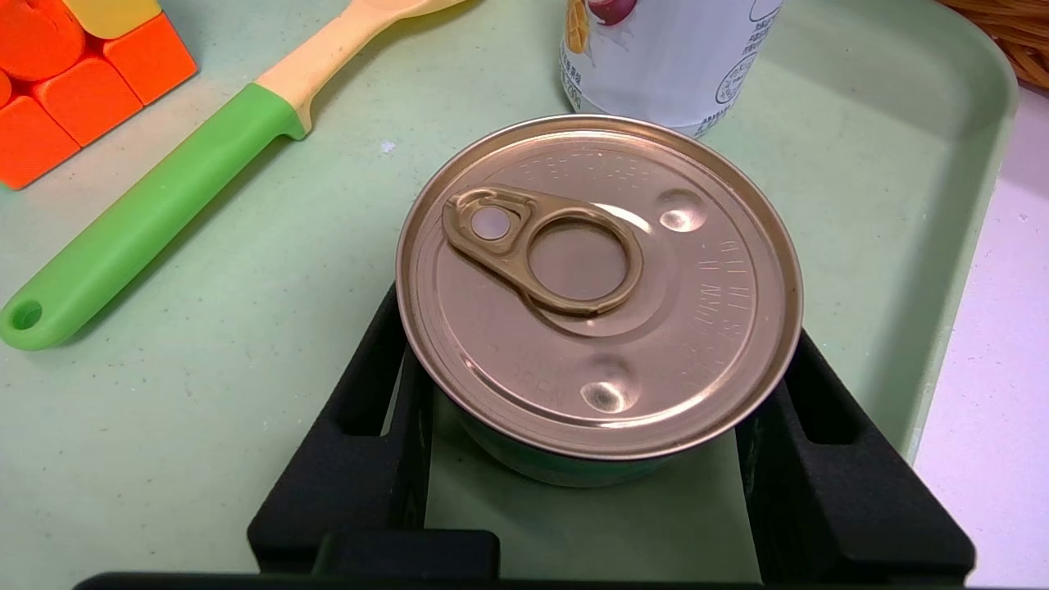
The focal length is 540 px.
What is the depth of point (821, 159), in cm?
17.1
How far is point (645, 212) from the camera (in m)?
0.109
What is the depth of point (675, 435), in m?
0.089
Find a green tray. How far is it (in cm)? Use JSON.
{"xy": [158, 412], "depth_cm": 12.9}
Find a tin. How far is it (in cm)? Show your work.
Location: (599, 275)
Opposite edges: (430, 374), (767, 200)
Apparent size = sqrt((767 - 430)^2 + (374 - 200)^2) = 379 px
Physical size ≈ 7.4 cm
Depth = focal length * physical size / apparent size = 540 * 7.4 / 379 = 10.5 cm
